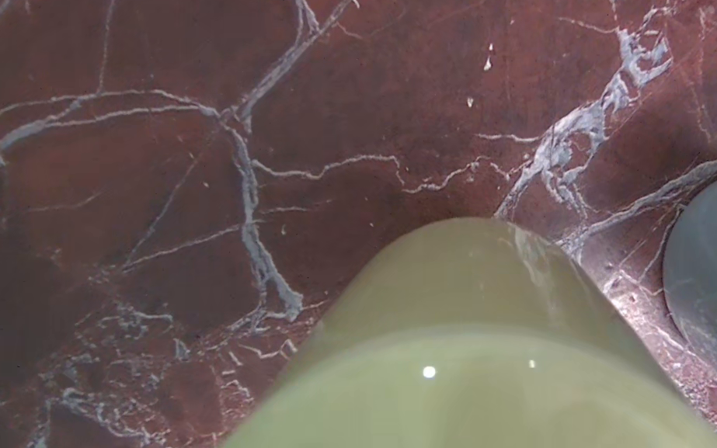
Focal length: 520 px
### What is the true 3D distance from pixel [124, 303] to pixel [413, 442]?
Around 21.3cm.

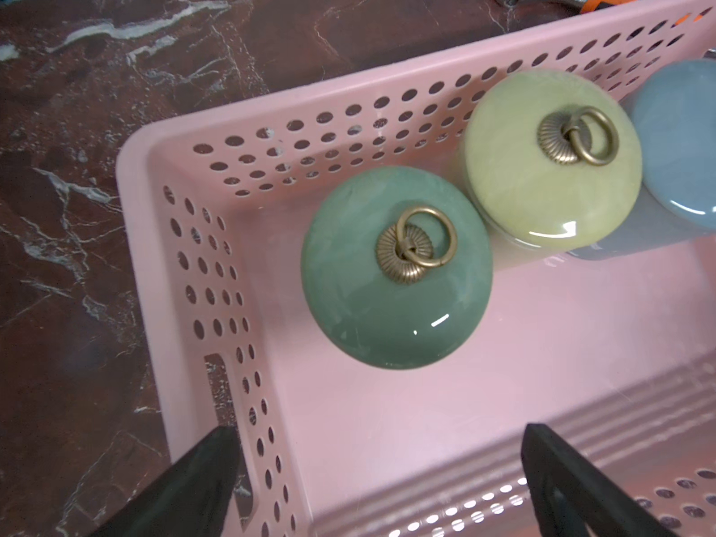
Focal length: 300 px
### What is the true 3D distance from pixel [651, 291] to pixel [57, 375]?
Around 40.2cm.

